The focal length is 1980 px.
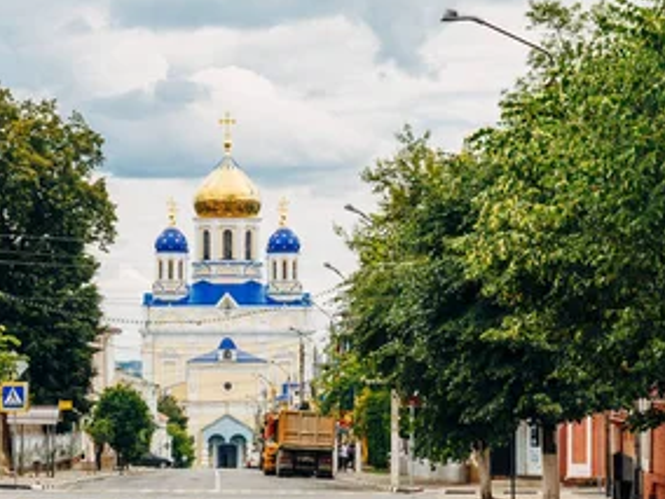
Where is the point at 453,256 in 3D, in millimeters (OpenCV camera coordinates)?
(2326, 137, 38391)

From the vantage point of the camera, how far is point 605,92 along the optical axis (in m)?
21.2

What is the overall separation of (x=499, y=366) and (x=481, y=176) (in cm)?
375

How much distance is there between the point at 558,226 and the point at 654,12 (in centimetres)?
267

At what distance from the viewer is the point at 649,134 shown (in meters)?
20.1

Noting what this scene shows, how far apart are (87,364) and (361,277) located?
31.6 m

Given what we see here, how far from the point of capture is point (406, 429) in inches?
1952

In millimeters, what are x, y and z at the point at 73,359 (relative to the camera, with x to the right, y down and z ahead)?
(-9900, 4211, 75276)

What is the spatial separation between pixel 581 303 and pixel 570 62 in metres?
2.86

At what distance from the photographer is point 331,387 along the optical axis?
70194 millimetres

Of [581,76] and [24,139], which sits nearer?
[581,76]

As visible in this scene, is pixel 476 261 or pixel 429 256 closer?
pixel 476 261

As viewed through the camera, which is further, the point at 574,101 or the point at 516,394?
the point at 516,394

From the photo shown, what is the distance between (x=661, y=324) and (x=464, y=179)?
1843 centimetres

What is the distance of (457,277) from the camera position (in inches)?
1514

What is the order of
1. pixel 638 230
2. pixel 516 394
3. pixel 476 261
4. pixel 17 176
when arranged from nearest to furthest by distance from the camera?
pixel 638 230, pixel 476 261, pixel 516 394, pixel 17 176

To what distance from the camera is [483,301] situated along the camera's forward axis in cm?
3875

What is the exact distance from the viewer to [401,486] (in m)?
62.6

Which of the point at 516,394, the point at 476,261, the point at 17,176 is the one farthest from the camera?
the point at 17,176

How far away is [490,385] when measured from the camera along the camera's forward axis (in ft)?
129

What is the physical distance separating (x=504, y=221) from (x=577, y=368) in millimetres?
2719

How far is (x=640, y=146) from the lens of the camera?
2011 cm

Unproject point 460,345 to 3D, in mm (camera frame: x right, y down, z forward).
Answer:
(2497, 1883, 38898)
